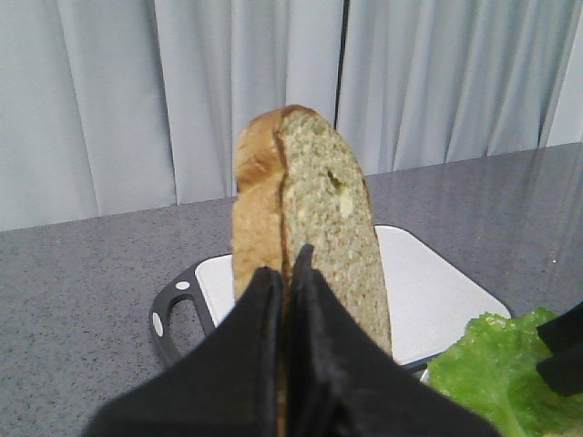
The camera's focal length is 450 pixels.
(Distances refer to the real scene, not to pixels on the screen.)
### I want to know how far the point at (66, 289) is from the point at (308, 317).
0.497 metres.

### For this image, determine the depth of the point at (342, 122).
0.783 metres.

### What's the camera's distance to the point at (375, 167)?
0.861 metres.

